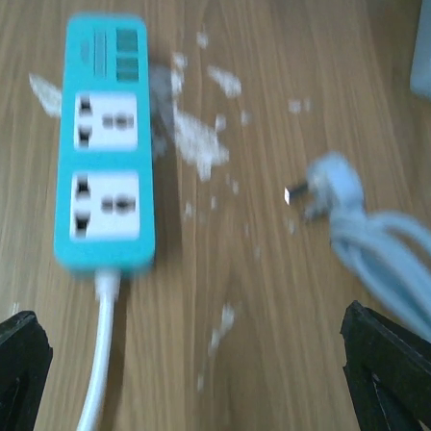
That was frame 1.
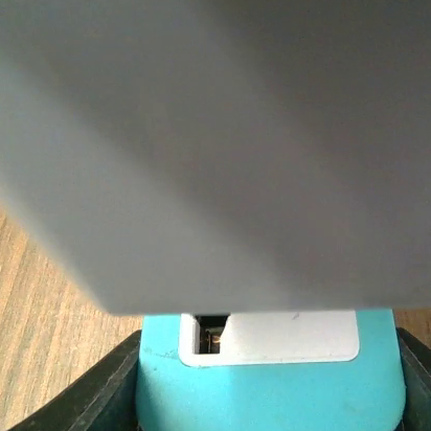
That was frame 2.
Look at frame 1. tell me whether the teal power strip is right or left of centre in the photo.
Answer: left
